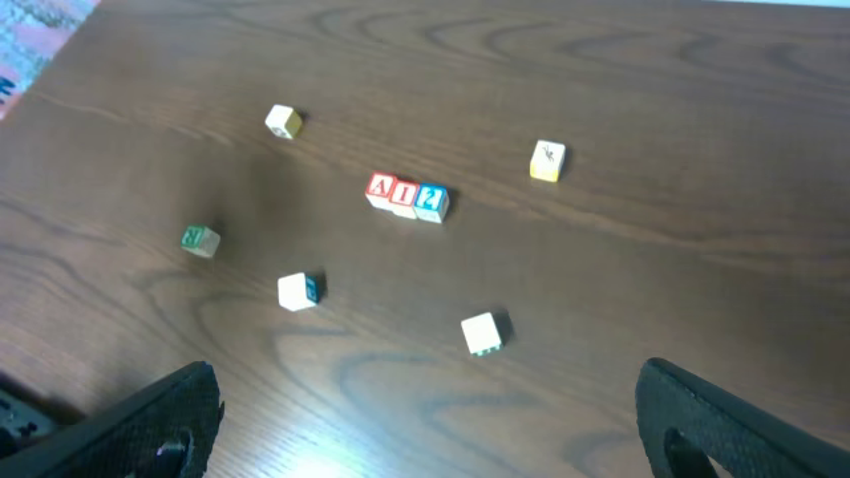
### Please say whether the block at (282, 120) appears left or right of the cube at (480, 327) in the photo.
left

### In image coordinates, must the cube at (480, 327) move up or down to reach the block at (282, 120)?
up

### Is the measured width of the cube at (480, 327) below 1.6 cm? (yes/no)
no

